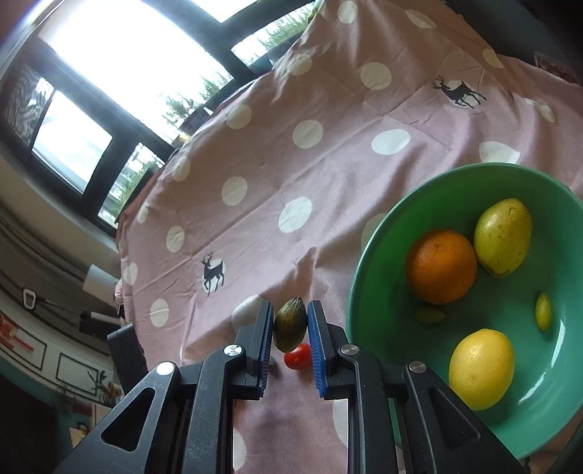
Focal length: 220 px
Which is closer to the camera if you compare the point at (311, 397) and the point at (409, 178)? point at (311, 397)
What distance separates the point at (183, 133) from the camera (m)? 1.016
For this image, is the point at (355, 381) less than 0.03 meters away from the camera? (yes/no) no
Based on this photo, what's the distance between the point at (183, 133) and the point at (278, 76) (m)? 0.851
